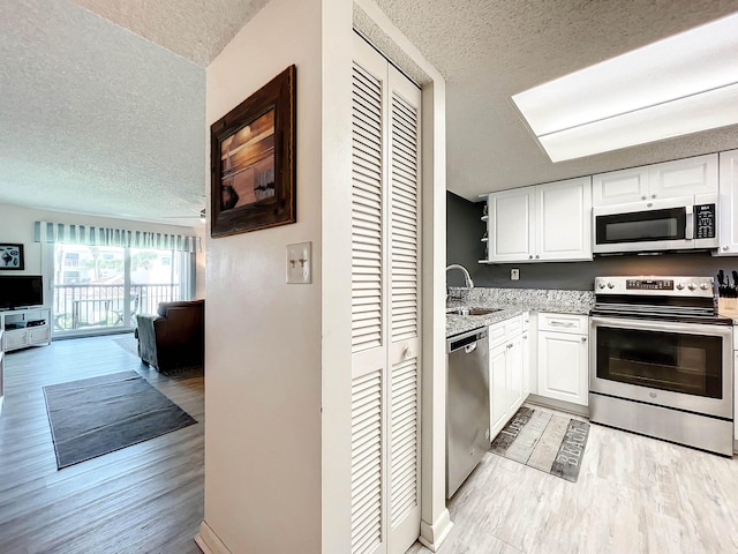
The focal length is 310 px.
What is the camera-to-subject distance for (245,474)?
1140mm

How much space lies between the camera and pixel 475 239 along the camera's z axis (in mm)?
3750

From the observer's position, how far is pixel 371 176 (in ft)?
3.82

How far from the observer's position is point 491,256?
11.3 feet

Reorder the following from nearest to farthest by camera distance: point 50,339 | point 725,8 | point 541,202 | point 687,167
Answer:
1. point 725,8
2. point 687,167
3. point 541,202
4. point 50,339

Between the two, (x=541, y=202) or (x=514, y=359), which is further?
(x=541, y=202)

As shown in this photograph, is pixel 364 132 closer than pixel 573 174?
Yes

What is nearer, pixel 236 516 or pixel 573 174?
pixel 236 516

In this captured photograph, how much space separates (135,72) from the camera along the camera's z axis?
5.72 ft

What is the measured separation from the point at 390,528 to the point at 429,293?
3.15 feet

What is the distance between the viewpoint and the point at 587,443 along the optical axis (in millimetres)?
2219

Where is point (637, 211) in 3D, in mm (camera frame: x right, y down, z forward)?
(2265, -550, 2607)

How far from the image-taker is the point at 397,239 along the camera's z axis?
1.31 m

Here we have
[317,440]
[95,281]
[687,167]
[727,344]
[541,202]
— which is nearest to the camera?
[317,440]

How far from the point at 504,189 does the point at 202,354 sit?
432 centimetres

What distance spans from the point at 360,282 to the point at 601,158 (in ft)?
8.23

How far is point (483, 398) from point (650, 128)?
2376mm

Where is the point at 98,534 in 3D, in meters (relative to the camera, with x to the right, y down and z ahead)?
(-1.26, 1.20, 1.44)

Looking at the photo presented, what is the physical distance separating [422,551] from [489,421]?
0.87 meters

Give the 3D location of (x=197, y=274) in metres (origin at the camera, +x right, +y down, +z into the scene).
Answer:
(-4.21, -0.07, 7.58)

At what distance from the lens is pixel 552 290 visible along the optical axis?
3.25 meters

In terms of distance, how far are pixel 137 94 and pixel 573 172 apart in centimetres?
342

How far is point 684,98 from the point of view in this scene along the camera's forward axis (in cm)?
197
